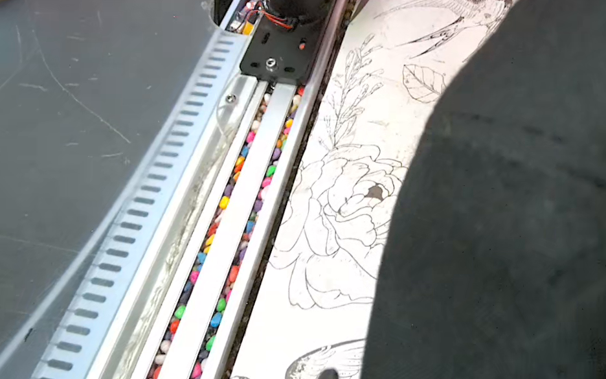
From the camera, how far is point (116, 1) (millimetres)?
Approximately 550 millimetres
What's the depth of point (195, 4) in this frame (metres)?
Approximately 0.52 metres
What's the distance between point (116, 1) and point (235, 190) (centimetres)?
Approximately 29 centimetres
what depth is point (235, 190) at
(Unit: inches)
Approximately 16 inches
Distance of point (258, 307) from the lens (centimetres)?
Approximately 36 centimetres
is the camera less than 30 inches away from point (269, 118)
Yes
